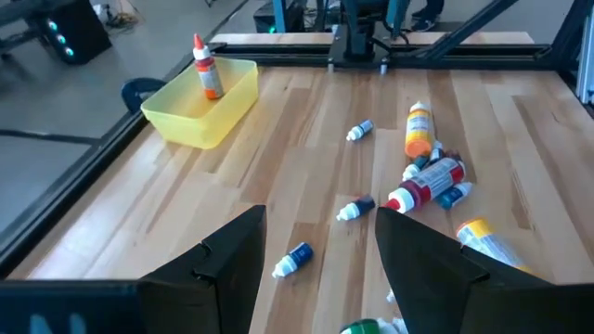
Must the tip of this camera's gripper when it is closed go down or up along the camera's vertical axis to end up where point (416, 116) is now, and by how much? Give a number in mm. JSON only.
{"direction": "up", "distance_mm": 99}

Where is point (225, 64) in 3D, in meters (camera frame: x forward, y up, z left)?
(0.562, 0.197, 0.136)

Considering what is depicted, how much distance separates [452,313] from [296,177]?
365 millimetres

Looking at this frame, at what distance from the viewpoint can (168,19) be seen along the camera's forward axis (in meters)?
3.674

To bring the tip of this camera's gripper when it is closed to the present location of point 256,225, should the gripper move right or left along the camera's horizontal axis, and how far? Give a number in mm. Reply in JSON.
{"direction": "left", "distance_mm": 22}

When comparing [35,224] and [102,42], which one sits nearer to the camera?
[35,224]

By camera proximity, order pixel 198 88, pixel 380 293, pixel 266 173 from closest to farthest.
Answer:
pixel 380 293 < pixel 266 173 < pixel 198 88

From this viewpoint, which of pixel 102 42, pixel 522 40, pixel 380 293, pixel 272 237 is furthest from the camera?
pixel 102 42

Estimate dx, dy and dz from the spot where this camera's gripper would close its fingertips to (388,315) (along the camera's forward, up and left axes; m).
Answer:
(0.175, -0.120, -0.075)

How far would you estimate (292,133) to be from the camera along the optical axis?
1.637 ft

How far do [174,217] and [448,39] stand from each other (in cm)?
56.8

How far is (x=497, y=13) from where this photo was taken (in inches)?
20.14

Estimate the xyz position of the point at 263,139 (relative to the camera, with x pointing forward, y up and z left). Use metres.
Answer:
(0.494, 0.049, 0.059)

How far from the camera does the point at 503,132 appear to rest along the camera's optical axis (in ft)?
1.490

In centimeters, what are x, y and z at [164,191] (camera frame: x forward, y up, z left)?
(43.0, -3.2, 19.2)

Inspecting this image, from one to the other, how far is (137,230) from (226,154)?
16.6 cm

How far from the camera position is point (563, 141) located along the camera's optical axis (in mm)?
428

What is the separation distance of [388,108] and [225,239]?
499 mm

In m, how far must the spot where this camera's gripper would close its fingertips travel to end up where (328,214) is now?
0.270

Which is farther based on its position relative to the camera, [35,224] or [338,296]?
[35,224]

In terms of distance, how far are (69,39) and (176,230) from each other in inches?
133.71

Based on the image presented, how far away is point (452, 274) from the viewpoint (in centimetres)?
6.3

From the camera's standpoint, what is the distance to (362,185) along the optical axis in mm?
405

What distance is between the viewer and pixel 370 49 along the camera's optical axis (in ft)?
2.026

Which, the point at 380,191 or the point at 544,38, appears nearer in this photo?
the point at 380,191

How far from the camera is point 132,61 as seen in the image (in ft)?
9.434

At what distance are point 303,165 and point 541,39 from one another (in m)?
0.682
